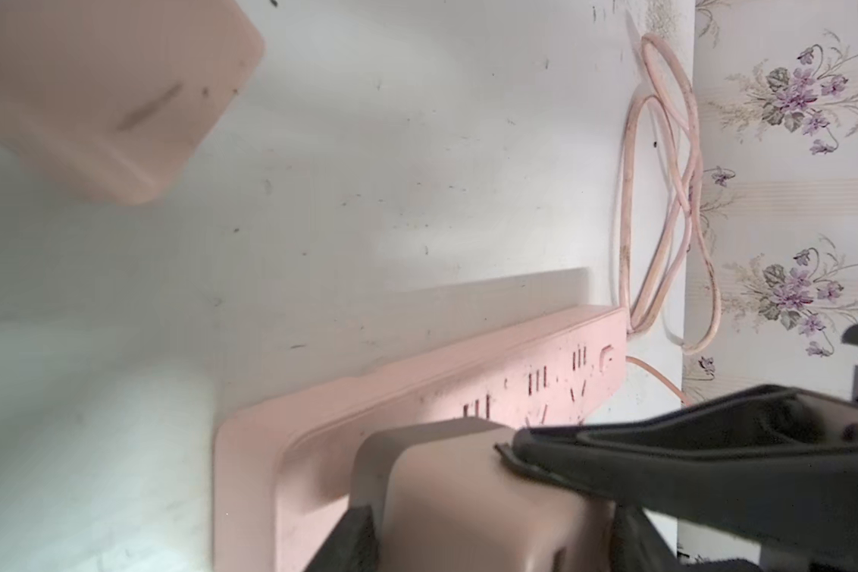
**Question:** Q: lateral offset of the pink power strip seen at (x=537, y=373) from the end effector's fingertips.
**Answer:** To line the gripper up with the pink power strip seen at (x=537, y=373), it needs to move 16 mm to the right.

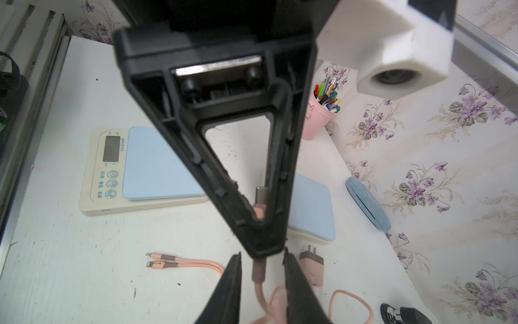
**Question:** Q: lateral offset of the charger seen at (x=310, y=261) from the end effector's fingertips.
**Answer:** To line the gripper up with the charger seen at (x=310, y=261), it needs to move 89 mm to the right.

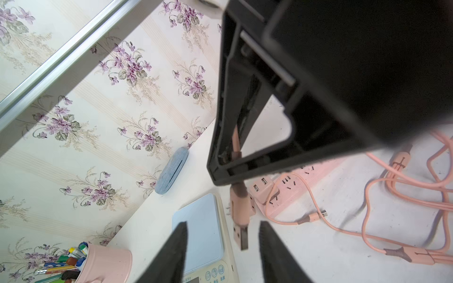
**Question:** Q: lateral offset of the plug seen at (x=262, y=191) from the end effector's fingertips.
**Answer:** To line the gripper up with the plug seen at (x=262, y=191), it needs to move 65 mm to the right.

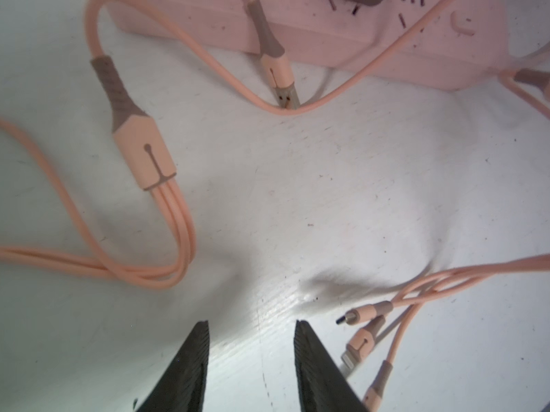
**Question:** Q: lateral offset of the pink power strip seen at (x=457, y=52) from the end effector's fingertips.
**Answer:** To line the gripper up with the pink power strip seen at (x=457, y=52), it needs to move 117 mm to the right.

